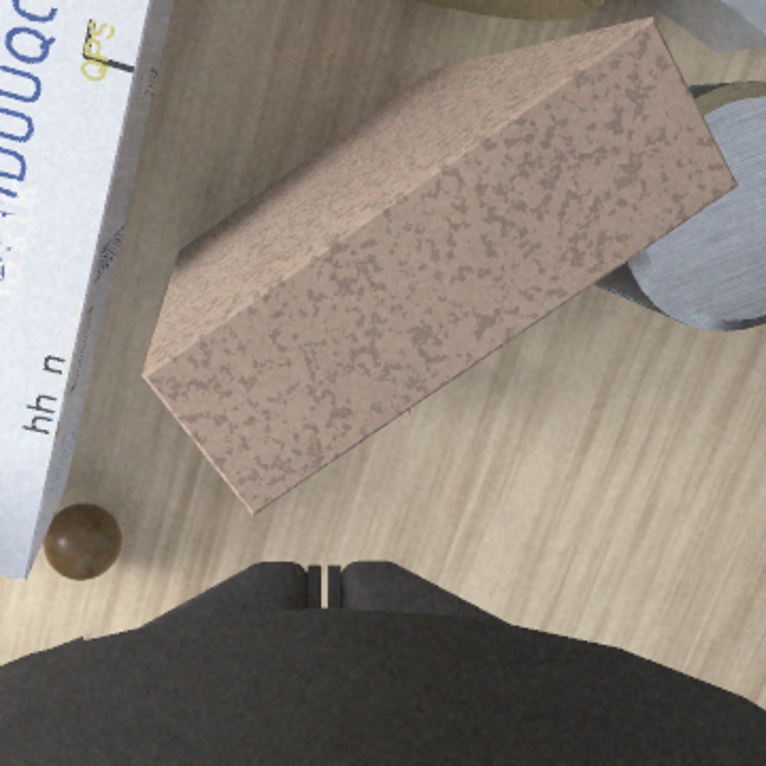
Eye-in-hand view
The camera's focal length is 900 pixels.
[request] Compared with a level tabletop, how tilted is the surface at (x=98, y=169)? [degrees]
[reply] about 0 degrees
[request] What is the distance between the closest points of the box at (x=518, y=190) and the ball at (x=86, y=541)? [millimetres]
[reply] about 88mm
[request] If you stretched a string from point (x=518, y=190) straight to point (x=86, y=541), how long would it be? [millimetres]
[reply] about 233mm
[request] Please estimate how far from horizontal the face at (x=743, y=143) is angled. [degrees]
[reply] about 0 degrees
